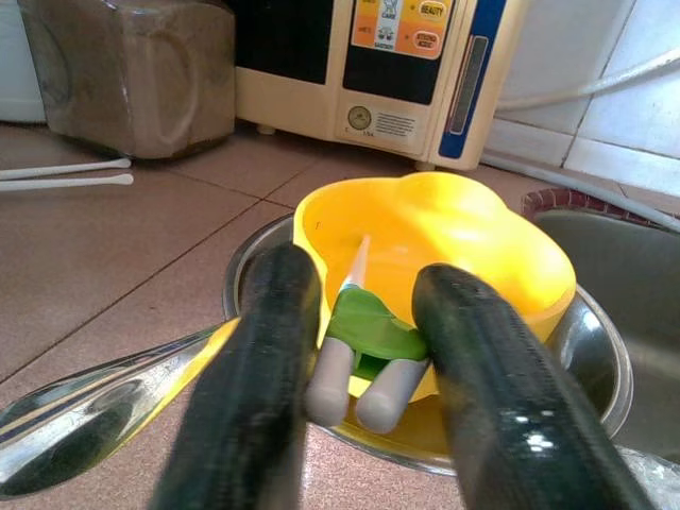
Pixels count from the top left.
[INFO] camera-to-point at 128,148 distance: 305 millimetres
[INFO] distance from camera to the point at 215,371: 64 millimetres
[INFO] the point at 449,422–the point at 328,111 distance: 321 millimetres
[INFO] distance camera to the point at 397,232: 221 millimetres
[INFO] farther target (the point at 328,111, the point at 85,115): the point at 328,111
